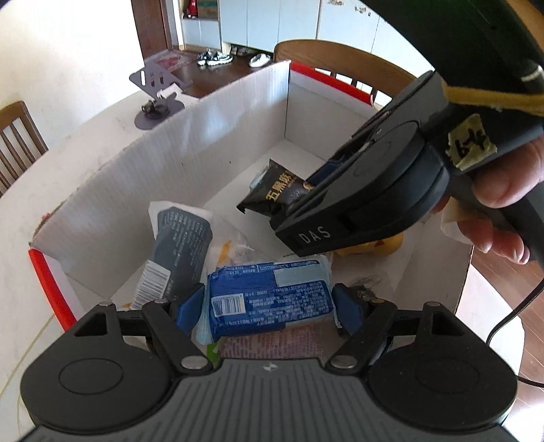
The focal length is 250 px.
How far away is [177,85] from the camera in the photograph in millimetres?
297

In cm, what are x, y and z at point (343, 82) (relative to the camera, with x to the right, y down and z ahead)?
(6.5, -13.2, 19.6)

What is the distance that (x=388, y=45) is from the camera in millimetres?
1154

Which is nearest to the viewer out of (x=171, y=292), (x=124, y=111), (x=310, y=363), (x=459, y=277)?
(x=310, y=363)

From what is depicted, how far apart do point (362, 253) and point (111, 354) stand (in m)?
0.211

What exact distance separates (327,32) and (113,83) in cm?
139.2

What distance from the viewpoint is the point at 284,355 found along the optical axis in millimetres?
143

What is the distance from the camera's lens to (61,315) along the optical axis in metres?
0.088

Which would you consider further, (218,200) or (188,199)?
(218,200)

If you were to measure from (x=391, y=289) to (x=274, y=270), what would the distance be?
13.2 cm

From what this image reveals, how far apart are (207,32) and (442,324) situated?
108.54 inches

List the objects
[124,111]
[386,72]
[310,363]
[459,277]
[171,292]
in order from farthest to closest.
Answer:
[386,72]
[124,111]
[171,292]
[459,277]
[310,363]

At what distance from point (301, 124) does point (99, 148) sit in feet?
0.935

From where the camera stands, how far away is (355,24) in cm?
117.2

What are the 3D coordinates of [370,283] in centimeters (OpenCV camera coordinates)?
(8.8, 4.8, 20.9)

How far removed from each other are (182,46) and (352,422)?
3.141m

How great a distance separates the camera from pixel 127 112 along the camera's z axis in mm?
341

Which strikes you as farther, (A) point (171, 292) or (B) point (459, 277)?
(A) point (171, 292)

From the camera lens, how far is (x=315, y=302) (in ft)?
0.423

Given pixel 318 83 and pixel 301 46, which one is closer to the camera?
pixel 318 83

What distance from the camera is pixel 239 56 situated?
2.015 meters

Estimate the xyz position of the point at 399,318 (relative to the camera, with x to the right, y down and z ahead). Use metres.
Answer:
(0.048, 0.034, 0.082)

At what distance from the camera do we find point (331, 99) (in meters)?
0.214
